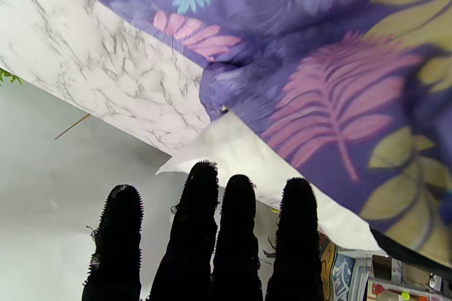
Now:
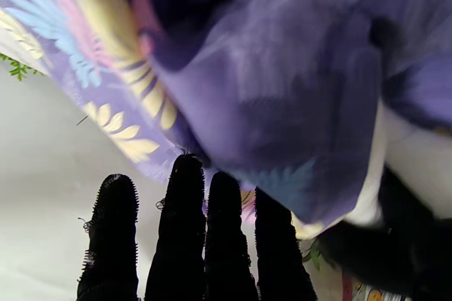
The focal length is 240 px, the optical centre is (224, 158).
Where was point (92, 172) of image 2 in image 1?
[68, 191]
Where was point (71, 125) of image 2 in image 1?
[46, 139]
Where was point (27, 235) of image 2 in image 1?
out of view
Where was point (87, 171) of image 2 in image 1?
[63, 189]
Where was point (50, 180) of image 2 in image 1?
[19, 200]
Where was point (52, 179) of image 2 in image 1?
[22, 199]
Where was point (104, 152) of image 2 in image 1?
[82, 169]
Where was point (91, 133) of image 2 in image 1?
[69, 149]
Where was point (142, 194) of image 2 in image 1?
hidden
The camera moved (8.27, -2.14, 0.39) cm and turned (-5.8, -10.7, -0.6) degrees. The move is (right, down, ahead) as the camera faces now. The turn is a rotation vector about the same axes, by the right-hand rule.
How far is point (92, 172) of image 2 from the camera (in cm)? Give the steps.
Same point in image 1: (68, 191)
Lens distortion: small
Without the rotation = (68, 191) rotated by (5.8, 10.7, 0.6) degrees = (126, 163)
Disparity in x = 126 - 92 = 34 px
Pixels from centre = 126 - 224 = -98 px
Depth = (focal length * move right - pixels from centre * move ahead) / disparity = (240 * 8.27 - (-98) * 0.39) / 34 = (1984.8 - (-38.22)) / 34 = 2023.02 / 34 = 59.5 cm
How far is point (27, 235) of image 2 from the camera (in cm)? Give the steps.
Same point in image 1: out of view, so can't triangulate
Depth ≈ 51.2 cm
